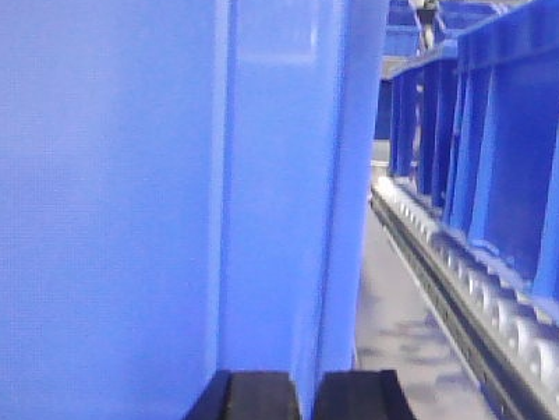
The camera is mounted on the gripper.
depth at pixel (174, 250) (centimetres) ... 19.5
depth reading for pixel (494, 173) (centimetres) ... 46.7
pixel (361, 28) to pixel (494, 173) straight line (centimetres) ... 29.4
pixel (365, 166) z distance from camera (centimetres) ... 20.6
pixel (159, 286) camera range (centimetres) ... 19.9
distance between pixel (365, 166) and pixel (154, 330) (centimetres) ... 7.9
